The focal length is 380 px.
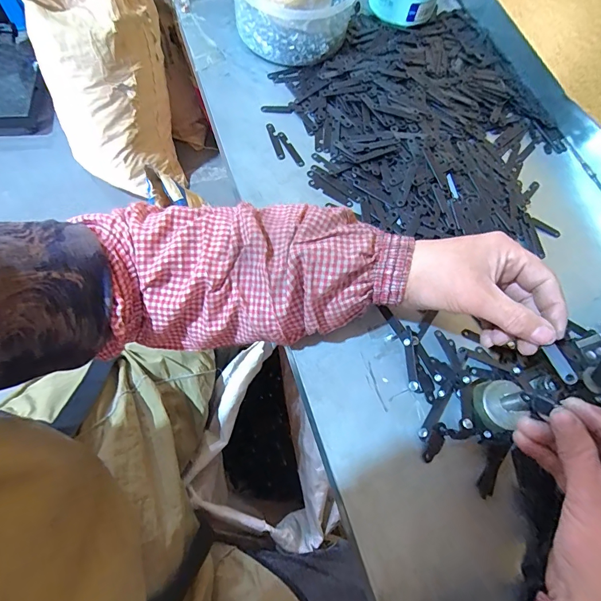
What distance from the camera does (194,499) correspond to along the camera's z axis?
52.3 cm

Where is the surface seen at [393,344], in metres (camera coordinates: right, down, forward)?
(0.083, 0.040, 0.339)

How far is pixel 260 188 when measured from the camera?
1.311ft

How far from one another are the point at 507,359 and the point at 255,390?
0.615m

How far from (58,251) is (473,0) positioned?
630mm

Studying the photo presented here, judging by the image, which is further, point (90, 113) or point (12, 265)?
point (90, 113)

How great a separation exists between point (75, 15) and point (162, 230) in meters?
0.977

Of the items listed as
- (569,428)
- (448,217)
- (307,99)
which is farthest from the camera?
(307,99)

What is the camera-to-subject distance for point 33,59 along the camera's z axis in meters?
1.419

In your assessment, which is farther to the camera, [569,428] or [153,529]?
[153,529]

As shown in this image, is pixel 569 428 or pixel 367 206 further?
pixel 367 206

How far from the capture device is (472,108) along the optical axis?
1.464ft

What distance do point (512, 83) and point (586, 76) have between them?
95.7 cm

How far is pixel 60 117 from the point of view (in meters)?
1.130

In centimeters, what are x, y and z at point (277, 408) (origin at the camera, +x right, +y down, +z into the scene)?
(-5.0, 23.8, 84.0)

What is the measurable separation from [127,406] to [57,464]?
228mm

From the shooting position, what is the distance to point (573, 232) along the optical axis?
1.334 ft

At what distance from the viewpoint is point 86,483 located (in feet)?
0.866

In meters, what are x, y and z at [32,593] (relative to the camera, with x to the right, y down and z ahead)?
(-0.142, 0.155, 0.201)

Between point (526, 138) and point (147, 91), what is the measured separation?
3.419ft

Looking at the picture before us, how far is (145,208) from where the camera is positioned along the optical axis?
0.302m

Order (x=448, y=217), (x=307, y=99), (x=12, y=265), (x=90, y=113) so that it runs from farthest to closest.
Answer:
(x=90, y=113) → (x=307, y=99) → (x=448, y=217) → (x=12, y=265)

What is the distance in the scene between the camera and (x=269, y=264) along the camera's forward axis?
277 millimetres
